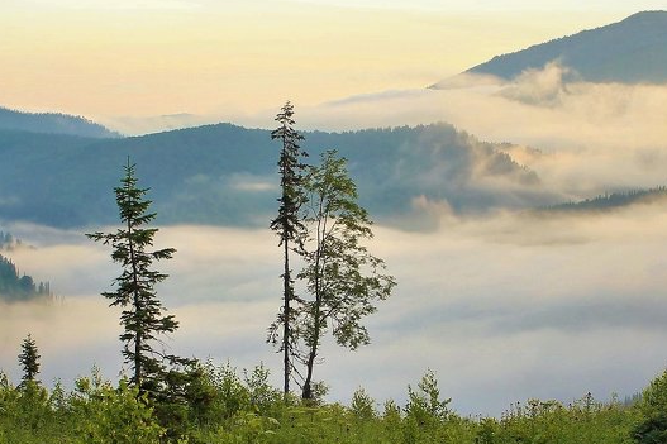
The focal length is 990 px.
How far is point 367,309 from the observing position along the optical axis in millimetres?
41983

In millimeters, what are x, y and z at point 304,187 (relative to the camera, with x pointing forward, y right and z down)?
(40896, -1235, -1371)

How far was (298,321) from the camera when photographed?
41384mm

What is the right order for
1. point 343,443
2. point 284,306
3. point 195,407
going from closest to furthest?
point 343,443 → point 195,407 → point 284,306

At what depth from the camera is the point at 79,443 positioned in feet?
58.2

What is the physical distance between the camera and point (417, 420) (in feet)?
74.1

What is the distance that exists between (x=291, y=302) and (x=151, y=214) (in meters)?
16.6

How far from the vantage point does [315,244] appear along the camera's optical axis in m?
41.8

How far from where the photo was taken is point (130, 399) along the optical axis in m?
12.6

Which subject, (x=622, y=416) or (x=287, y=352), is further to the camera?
(x=287, y=352)

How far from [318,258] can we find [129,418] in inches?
1149

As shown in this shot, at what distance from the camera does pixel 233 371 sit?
92.9 ft

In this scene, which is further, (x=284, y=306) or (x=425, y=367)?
(x=284, y=306)

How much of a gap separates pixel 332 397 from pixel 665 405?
19.6m

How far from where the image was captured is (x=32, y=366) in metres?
40.0

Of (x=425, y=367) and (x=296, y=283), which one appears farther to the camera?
(x=296, y=283)

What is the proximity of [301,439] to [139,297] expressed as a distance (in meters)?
6.25

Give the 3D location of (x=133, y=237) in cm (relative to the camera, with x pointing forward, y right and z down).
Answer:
(2552, -522, 41)

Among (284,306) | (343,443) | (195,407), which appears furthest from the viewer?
(284,306)

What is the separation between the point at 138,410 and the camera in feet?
41.2

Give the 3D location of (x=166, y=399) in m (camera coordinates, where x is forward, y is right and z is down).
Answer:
(23.81, -4.09, 4.34)

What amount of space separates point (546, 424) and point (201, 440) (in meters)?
9.88

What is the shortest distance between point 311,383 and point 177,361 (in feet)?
54.5
